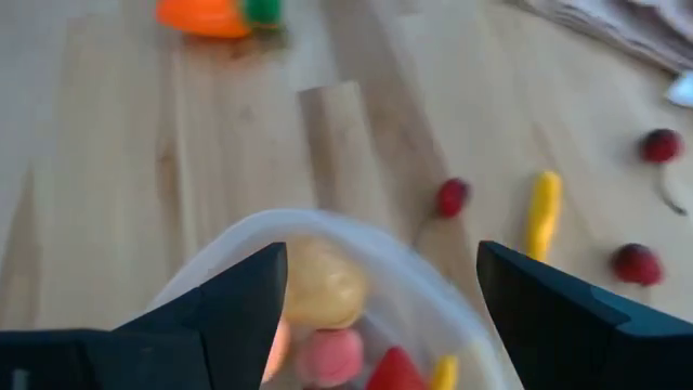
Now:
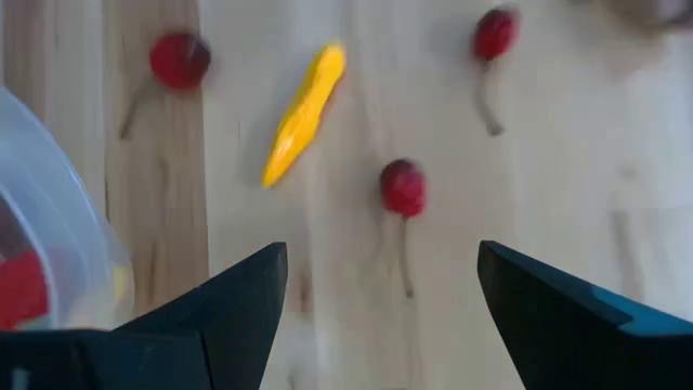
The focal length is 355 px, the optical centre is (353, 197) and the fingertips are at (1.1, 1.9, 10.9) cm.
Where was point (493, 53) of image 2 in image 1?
[663, 159]
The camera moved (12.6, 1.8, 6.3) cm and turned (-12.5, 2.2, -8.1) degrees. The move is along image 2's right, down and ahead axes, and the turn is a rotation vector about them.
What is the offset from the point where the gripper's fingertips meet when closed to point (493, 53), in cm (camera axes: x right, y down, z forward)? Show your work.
In image 1: (663, 159)
Lens distortion: small
With the camera's turn undone = (663, 159) rotated by (12.5, -2.2, 8.1) degrees = (657, 125)
Shift in x = 657 − 493 = 164 px
Pixels from centre = 657 − 353 = 304 px
Depth = (focal length × move right − pixels from centre × move ahead) / shift = (355 × 12.6 − 304 × 6.3) / 164 = (4473 − 1915.2) / 164 = 2557.8 / 164 = 15.6 cm
Right of the camera = (x − centre x) × depth / focal length = (493 − 353) × 15.6 / 355 = 6.2 cm
Down from the camera = (y − centre y) × depth / focal length = (53 − 197) × 15.6 / 355 = -6.3 cm
From the fingertips = (right, down, depth) − fingertips = (6.2, -6.3, 15.6) − (1.1, 1.9, 10.9) = (5.1, -8.2, 4.7) cm
Between the fingers? no
